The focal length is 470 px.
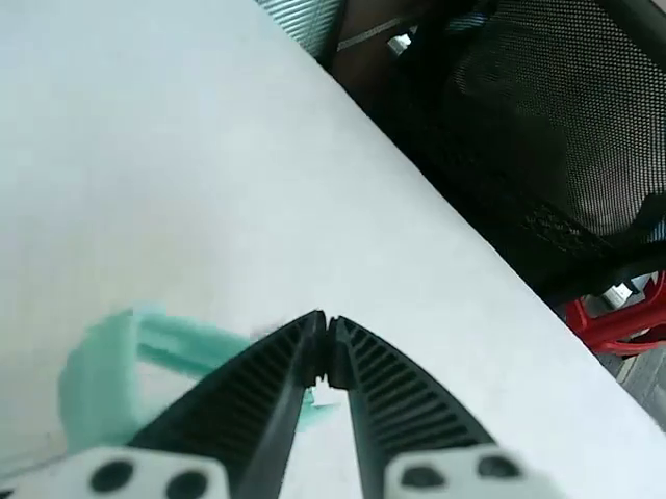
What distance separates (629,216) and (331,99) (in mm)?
371

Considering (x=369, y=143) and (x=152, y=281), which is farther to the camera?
(x=369, y=143)

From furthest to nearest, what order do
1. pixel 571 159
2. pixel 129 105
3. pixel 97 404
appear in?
pixel 571 159
pixel 129 105
pixel 97 404

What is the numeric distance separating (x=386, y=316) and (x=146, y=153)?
24.6 centimetres

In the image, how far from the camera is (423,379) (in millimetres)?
105

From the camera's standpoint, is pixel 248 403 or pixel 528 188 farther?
pixel 528 188

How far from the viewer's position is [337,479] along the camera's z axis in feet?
1.140

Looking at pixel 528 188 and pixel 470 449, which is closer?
pixel 470 449

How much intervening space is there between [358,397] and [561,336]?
427 millimetres

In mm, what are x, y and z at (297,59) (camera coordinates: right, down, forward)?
(-47, -196, 486)

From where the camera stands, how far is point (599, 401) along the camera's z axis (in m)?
0.455

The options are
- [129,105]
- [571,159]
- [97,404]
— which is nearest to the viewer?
[97,404]

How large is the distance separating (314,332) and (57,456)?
0.856 ft

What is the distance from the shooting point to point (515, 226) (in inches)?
25.23

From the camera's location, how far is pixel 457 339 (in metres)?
0.427

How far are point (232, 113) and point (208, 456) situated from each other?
15.65 inches

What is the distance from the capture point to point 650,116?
0.452 meters

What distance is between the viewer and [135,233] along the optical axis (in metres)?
0.363

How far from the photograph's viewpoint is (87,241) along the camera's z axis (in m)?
0.348

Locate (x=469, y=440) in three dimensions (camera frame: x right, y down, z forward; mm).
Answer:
(23, 35, 86)

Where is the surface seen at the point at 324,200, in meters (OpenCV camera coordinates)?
(-0.017, -0.046, 0.433)

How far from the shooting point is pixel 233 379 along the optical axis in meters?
0.103

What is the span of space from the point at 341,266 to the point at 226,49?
0.803 feet
